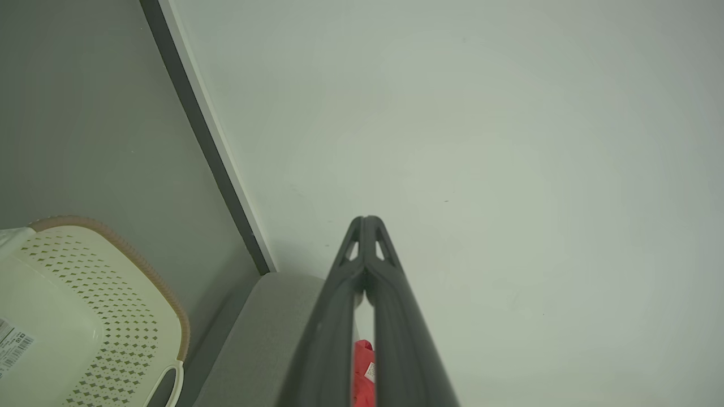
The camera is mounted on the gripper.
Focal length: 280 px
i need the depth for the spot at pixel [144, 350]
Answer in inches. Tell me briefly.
The depth of the spot at pixel [144, 350] is 17.2 inches.
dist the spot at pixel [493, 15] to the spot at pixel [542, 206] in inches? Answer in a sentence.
A string stretched from the spot at pixel [493, 15] to the spot at pixel [542, 206] would measure 18.0 inches.
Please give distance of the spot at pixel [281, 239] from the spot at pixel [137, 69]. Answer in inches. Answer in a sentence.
From the spot at pixel [281, 239] to the spot at pixel [137, 69] it is 20.0 inches.
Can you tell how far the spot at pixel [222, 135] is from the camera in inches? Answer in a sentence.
Relative to the camera, the spot at pixel [222, 135] sits at a depth of 25.1 inches.
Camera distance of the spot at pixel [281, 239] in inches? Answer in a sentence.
From where the picture was taken, the spot at pixel [281, 239] is about 32.1 inches away.
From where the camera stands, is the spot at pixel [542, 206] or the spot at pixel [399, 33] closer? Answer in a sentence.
Between the spot at pixel [542, 206] and the spot at pixel [399, 33], the one closer to the camera is the spot at pixel [399, 33].
